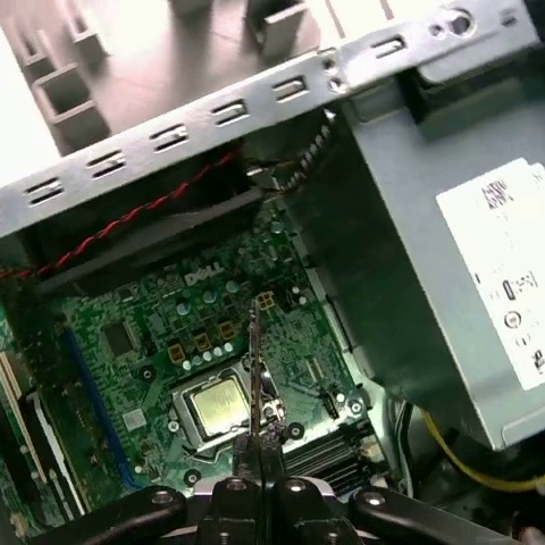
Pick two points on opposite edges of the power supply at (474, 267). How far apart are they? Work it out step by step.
Real size ≈ 13.6 cm
Opposite edges: (401, 88), (542, 430)
Size in the image = √((542 − 401)² + (430 − 88)²) = 370 px
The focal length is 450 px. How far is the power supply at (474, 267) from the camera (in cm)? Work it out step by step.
Depth = focal length × real size / size in the image = 450 × 13.6 / 370 = 16.5 cm
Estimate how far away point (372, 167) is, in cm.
16.5
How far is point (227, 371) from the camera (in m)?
0.297
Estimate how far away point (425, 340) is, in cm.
18.1
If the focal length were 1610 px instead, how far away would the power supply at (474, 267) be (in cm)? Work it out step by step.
Depth = focal length × real size / size in the image = 1610 × 13.6 / 370 = 59.2 cm
